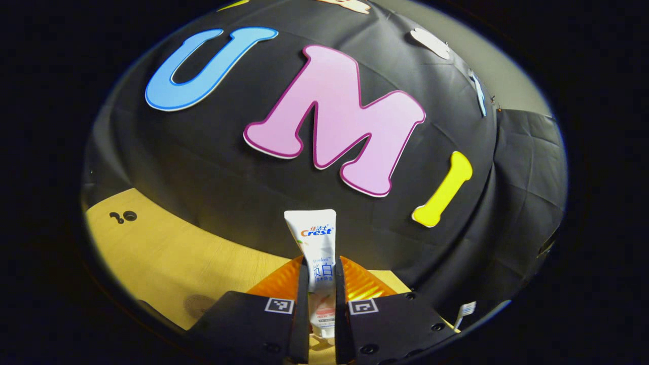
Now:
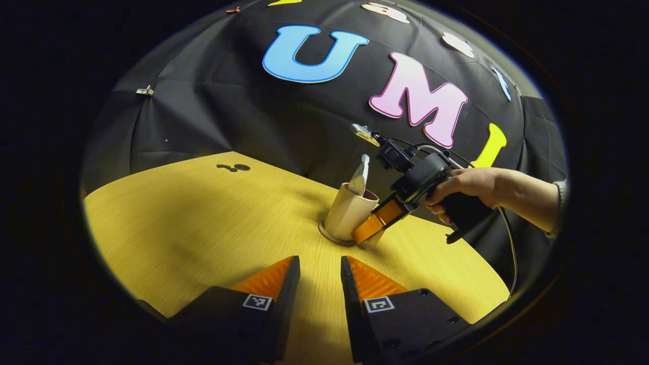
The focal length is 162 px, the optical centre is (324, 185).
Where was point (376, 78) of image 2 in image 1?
[264, 92]
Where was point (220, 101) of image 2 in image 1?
[121, 132]
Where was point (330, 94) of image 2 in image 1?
[196, 126]
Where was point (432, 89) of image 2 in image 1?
[365, 102]
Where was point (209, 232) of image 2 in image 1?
out of view
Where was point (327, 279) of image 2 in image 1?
out of view
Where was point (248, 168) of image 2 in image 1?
[135, 217]
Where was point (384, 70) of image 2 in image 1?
[282, 75]
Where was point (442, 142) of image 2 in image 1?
[372, 189]
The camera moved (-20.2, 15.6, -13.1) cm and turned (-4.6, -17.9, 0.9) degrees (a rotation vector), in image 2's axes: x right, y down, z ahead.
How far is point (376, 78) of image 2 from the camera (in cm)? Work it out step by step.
Same point in image 1: (264, 92)
Lens distortion: too large to triangulate
Estimated depth ≈ 38.7 cm
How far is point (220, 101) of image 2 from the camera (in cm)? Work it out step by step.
Same point in image 1: (121, 132)
Lens distortion: too large to triangulate
Estimated depth ≈ 43.5 cm
